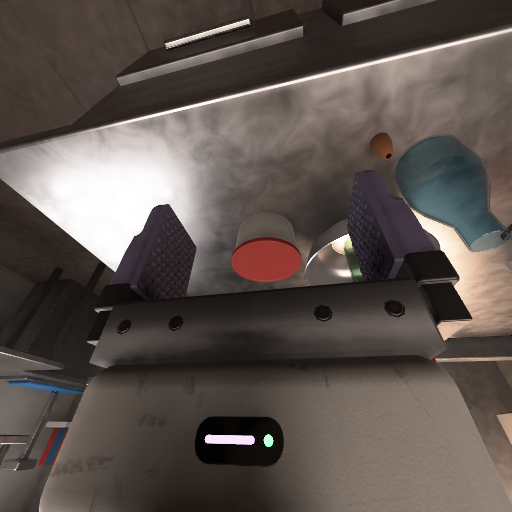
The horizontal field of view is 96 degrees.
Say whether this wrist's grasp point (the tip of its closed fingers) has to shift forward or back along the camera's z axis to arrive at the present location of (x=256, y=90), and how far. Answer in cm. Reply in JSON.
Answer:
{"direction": "forward", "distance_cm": 18.0}

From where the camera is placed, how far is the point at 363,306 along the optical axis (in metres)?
0.060

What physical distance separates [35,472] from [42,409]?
0.699 meters

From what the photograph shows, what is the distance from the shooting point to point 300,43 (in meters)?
0.560

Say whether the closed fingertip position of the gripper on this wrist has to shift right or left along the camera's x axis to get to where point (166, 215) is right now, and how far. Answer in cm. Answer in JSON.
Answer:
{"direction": "left", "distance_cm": 5.0}

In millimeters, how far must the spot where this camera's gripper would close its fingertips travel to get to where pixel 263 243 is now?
293

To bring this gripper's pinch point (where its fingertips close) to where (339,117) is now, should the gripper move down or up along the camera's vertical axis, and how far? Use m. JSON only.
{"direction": "up", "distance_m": 0.180}

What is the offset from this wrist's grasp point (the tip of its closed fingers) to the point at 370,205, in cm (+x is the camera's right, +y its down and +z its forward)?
(4.3, 0.2, -3.8)

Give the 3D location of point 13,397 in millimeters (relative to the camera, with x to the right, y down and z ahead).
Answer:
(-2376, 1386, 2233)

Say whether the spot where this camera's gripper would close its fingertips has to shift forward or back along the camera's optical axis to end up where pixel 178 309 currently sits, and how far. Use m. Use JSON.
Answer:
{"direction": "back", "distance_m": 0.058}

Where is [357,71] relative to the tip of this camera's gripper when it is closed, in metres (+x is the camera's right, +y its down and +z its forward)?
(0.126, -0.213, 0.161)

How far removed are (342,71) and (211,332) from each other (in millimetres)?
364

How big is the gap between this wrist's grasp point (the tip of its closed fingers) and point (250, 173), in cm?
30.5

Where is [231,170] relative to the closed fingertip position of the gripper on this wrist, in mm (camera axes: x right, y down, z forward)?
(-47, -129, 274)

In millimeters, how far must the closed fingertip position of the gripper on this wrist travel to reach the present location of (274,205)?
345

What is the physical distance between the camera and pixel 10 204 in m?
1.639

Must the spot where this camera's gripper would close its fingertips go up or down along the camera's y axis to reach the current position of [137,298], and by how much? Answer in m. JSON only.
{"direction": "down", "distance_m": 0.040}

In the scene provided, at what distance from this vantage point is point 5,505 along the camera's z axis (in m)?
2.092

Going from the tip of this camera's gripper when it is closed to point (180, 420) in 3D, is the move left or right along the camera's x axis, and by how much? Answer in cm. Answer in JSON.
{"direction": "left", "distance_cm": 2.1}

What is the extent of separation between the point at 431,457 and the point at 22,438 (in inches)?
89.23
